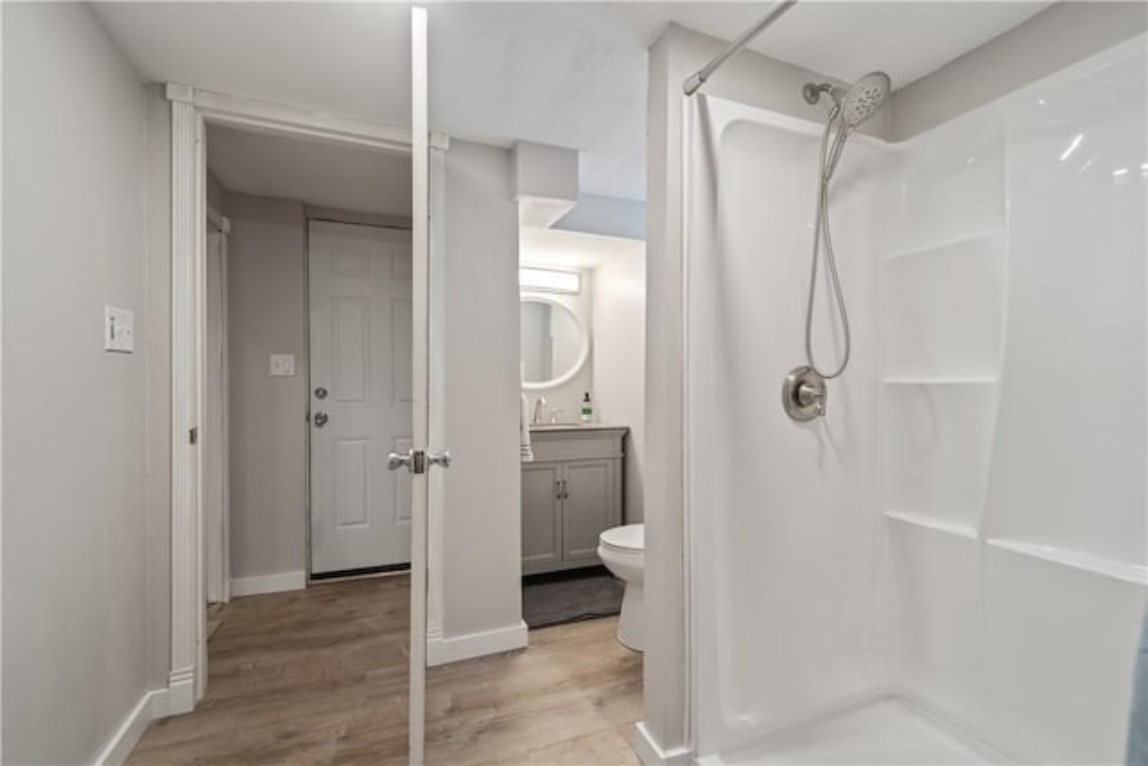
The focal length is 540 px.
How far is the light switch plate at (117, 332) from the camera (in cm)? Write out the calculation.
Opposite edges: (120, 307), (120, 353)
Real span ≈ 13.4 cm
Span in the image = 353 − 307 = 46 px
Depth = focal length × real span / span in the image = 540 × 13.4 / 46 = 157.3 cm
